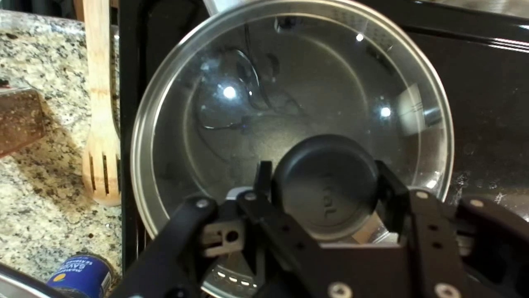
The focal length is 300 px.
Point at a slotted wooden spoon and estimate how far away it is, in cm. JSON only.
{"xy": [101, 149], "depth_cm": 34.5}
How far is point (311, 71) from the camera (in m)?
0.203
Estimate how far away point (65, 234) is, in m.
0.383
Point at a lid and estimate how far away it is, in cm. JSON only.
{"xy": [292, 70], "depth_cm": 20.3}
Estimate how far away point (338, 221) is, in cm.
14.3
